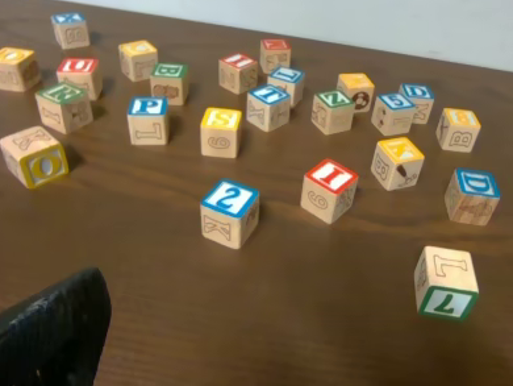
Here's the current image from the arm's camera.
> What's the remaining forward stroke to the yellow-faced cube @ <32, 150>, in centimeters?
19.4 cm.
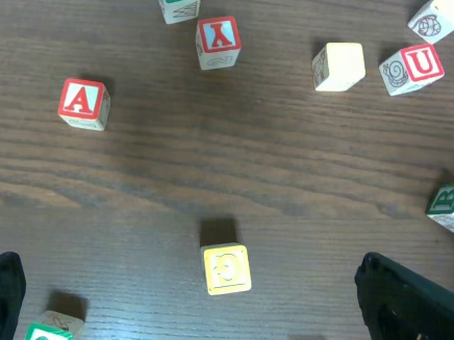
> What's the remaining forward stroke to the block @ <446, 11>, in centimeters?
23.5 cm.
